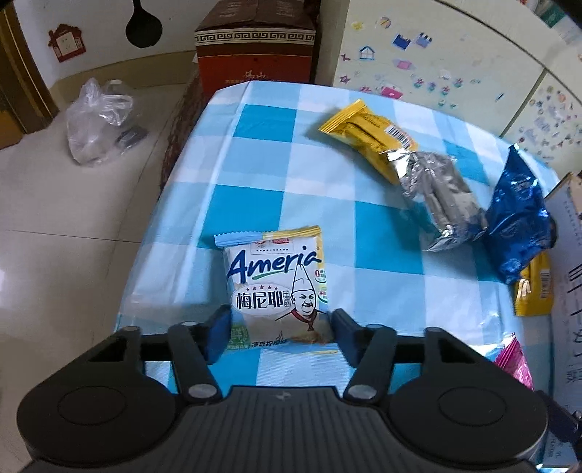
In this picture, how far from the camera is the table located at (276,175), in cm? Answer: About 20.7 centimeters.
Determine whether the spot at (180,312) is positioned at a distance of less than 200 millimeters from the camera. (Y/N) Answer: Y.
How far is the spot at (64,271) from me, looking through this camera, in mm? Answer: About 437 millimeters.
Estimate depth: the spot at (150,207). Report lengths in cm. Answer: About 50.5 centimeters.
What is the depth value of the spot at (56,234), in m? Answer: About 0.469 meters.
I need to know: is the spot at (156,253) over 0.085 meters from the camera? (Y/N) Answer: Y.
